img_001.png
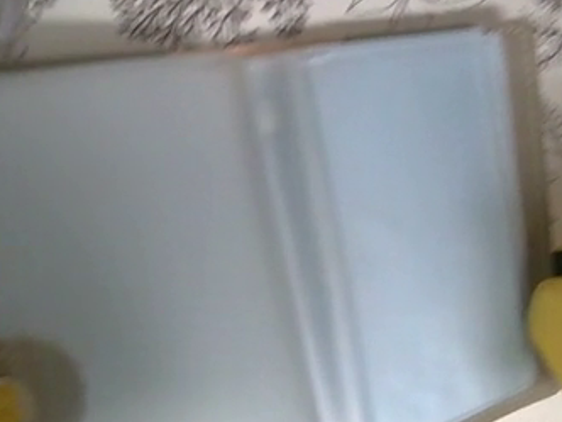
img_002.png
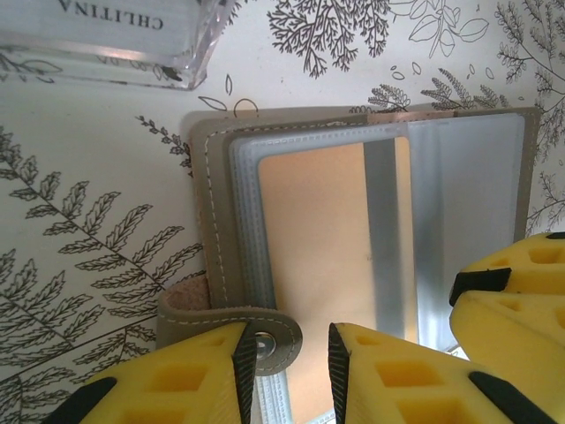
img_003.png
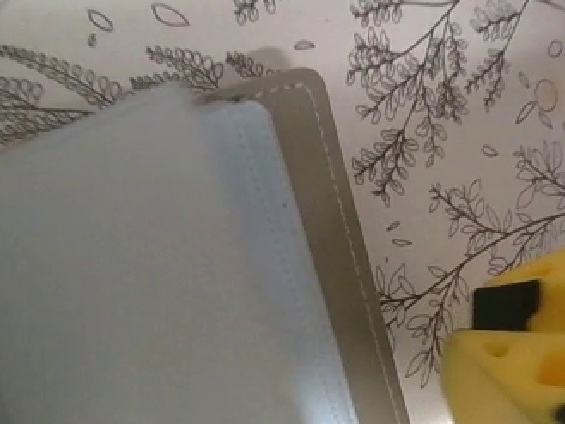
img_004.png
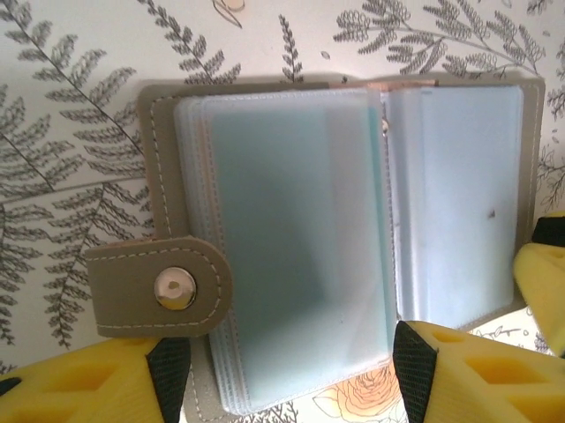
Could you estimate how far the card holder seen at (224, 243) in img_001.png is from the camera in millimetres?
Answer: It's roughly 132mm from the lens.
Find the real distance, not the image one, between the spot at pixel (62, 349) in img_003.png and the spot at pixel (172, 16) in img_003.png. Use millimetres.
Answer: Around 65mm, point to point.
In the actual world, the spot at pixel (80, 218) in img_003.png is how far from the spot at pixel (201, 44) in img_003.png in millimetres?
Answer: I'd say 47mm.
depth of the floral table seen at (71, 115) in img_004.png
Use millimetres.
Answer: About 88mm.
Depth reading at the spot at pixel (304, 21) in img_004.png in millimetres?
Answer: It's roughly 109mm from the lens.
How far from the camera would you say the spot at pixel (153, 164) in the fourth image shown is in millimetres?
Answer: Approximately 94mm.
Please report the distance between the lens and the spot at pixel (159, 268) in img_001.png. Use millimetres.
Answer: 125mm.
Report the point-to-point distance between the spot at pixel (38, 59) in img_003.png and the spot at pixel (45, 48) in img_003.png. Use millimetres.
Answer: roughly 2mm
